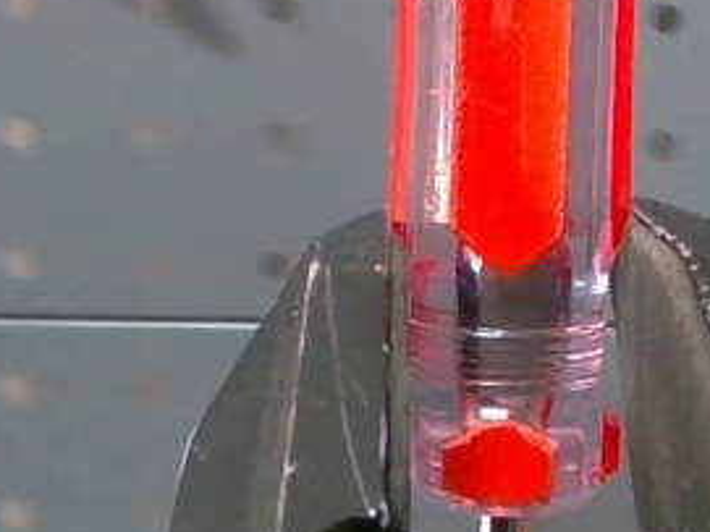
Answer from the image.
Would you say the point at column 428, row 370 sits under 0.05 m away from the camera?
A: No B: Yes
A: No
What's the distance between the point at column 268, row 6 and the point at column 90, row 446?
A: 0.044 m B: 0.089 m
B: 0.089 m
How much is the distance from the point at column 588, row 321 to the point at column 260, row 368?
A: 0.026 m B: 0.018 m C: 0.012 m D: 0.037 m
D: 0.037 m
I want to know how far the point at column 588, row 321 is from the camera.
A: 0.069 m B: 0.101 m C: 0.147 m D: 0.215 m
B: 0.101 m
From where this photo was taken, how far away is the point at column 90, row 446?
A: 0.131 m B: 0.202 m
B: 0.202 m
